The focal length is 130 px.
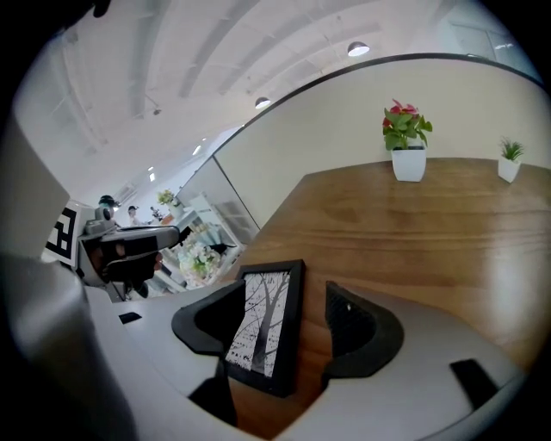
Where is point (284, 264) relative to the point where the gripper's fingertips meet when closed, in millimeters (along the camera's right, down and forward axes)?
(10, 11, 66)

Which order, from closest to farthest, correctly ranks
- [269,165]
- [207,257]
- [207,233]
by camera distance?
1. [269,165]
2. [207,257]
3. [207,233]

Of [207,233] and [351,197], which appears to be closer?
[351,197]

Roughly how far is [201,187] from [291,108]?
1.019m

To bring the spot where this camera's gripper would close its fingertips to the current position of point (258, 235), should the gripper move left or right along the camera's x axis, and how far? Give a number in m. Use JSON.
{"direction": "left", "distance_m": 0.045}

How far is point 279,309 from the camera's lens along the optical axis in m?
0.127

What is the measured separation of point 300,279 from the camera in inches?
5.78

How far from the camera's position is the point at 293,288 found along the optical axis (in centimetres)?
14.0

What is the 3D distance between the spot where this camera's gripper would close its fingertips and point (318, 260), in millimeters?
85

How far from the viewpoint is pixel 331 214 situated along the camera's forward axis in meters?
0.230

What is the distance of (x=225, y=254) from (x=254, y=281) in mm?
740

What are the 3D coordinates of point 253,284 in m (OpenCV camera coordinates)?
(-0.040, 0.093, 0.168)

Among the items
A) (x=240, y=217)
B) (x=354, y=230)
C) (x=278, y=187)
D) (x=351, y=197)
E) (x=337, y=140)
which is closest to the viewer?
(x=354, y=230)

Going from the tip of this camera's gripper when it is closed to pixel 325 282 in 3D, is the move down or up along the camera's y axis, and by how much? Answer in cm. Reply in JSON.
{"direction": "down", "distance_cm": 2.2}

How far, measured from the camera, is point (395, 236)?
138 mm

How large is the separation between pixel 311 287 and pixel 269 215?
2.086 ft

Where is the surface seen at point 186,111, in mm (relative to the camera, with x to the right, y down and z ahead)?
(-2767, -3089, 2595)

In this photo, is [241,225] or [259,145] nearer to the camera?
[259,145]

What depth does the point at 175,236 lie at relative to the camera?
14.9 cm

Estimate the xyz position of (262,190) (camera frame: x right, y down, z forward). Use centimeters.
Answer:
(-10.2, -14.1, 64.6)

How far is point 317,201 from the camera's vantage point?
11.23 inches

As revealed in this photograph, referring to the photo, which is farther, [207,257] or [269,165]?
[207,257]

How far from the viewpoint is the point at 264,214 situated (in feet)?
2.539

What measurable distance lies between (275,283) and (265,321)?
0.155ft

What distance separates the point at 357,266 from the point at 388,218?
0.095 metres

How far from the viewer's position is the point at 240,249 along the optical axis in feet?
2.915

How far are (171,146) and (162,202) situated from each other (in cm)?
334.5
